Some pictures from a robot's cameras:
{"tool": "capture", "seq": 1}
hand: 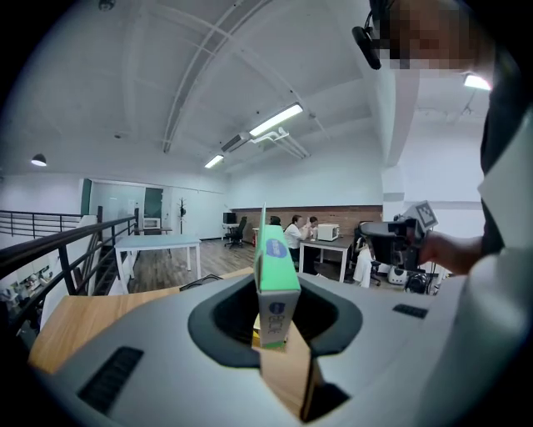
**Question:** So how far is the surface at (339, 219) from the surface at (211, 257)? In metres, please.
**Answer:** 3.47

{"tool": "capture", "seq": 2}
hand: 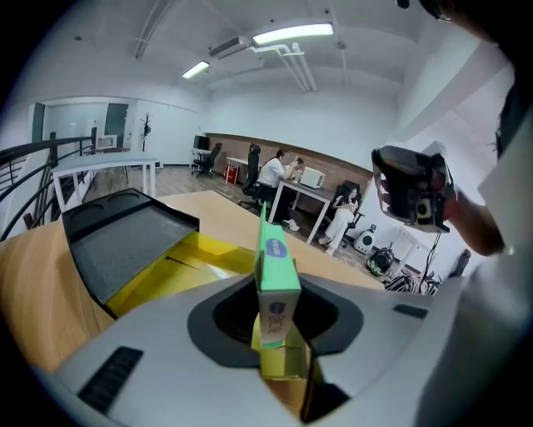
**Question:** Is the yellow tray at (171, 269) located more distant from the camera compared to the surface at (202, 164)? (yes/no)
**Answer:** no

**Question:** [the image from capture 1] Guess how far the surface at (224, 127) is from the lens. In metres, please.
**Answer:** 2.94

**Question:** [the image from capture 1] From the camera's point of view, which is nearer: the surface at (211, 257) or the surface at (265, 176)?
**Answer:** surface at (211, 257)

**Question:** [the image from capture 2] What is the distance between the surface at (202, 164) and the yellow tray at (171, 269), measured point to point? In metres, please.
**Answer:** 4.21

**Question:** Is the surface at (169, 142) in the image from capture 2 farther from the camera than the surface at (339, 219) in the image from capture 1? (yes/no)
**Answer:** yes

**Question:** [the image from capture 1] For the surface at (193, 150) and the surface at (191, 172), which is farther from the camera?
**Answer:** surface at (191, 172)

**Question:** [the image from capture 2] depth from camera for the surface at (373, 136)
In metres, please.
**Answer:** 1.82

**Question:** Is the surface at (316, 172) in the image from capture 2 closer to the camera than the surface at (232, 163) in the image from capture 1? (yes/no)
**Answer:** yes

